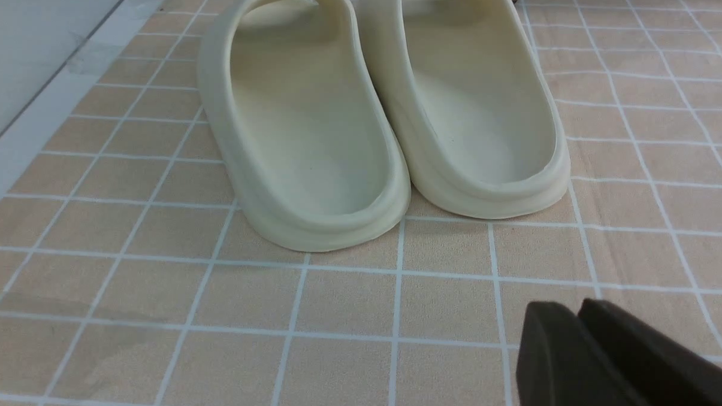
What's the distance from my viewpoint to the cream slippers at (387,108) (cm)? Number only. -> 34.0
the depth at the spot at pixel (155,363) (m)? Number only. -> 0.240
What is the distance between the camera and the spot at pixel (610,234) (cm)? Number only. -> 29.1
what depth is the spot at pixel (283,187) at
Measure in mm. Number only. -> 290
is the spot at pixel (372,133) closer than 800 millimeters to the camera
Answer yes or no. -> yes
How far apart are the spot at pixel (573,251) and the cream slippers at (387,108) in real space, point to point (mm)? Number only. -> 139
